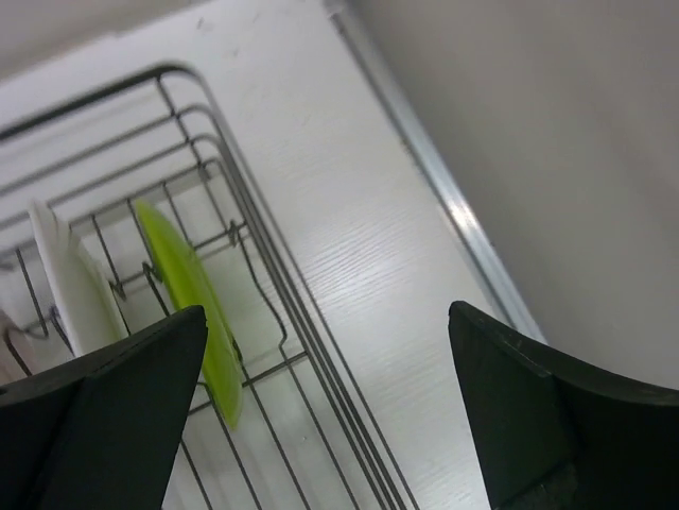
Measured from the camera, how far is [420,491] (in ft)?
1.003

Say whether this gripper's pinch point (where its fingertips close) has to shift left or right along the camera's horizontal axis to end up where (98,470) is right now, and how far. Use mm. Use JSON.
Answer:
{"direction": "left", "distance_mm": 44}

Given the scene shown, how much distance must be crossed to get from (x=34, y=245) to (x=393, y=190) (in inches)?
11.72

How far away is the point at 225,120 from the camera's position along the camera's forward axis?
1.188 ft

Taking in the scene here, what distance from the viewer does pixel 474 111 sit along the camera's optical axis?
327 millimetres

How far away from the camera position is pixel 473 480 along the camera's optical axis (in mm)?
308

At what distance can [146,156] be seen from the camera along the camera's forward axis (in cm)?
35.4

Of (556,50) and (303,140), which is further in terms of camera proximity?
(303,140)

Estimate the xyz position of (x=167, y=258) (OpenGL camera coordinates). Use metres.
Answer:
(-0.082, 0.000, -0.197)

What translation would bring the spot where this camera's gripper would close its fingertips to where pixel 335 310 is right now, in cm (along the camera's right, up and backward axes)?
(0.1, -2.2, -18.3)

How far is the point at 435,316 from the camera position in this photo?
334mm

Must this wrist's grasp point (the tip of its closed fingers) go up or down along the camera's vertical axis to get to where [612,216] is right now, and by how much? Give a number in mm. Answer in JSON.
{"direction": "up", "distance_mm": 44}

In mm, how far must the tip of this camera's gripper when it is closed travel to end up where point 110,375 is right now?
75

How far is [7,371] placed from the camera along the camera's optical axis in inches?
9.06

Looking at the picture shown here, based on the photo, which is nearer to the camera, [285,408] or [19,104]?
[285,408]

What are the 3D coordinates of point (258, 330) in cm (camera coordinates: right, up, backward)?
(-6.5, -5.7, -32.7)

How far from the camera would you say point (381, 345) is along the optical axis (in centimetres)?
32.7

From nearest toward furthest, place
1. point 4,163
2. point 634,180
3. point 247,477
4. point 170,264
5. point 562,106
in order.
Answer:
point 170,264, point 634,180, point 562,106, point 247,477, point 4,163

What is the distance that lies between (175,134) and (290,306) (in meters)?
0.179

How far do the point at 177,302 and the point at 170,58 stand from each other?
11.08 inches

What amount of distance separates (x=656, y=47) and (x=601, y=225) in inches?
4.24

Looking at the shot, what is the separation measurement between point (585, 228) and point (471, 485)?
0.200m

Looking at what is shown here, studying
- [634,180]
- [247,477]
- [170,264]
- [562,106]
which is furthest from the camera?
[247,477]

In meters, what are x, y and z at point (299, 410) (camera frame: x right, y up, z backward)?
(-0.032, -0.115, -0.316)

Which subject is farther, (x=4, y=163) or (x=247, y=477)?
(x=4, y=163)

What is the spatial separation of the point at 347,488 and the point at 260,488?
64 mm

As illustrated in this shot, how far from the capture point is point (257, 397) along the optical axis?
315mm
